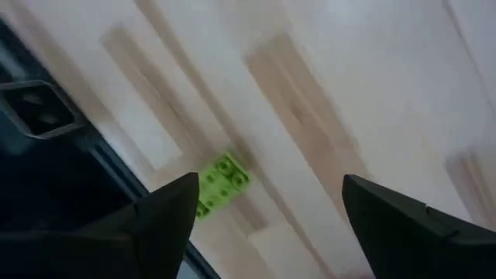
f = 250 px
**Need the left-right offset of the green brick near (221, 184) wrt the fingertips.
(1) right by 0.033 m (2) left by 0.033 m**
(2) left by 0.033 m

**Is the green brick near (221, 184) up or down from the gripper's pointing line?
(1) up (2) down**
(2) down

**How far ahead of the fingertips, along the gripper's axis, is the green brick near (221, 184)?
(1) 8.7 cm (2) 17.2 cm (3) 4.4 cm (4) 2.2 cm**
(1) 8.7 cm

